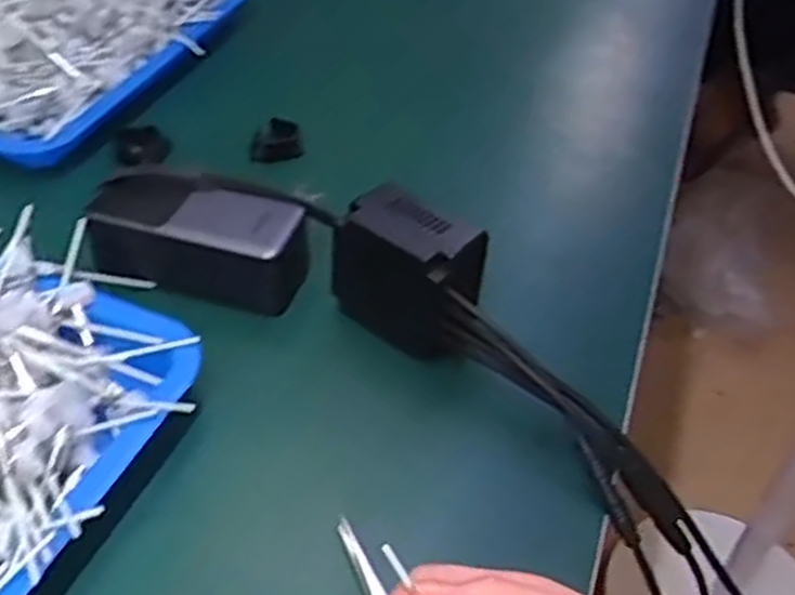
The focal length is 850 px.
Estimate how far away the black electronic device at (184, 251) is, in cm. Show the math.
Endpoints: (86, 209), (308, 267)
Real size ≈ 14.4 cm
Size in pixels = sqrt((308 - 86)^2 + (267 - 209)^2) = 229 px
Depth = focal length * real size / size in pixels = 850 * 14.4 / 229 = 53.4 cm
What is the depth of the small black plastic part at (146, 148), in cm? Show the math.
Endpoints: (113, 145), (172, 145)
Real size ≈ 4.3 cm
Size in pixels = 172 - 113 = 59 px
Depth = focal length * real size / size in pixels = 850 * 4.3 / 59 = 61.9 cm
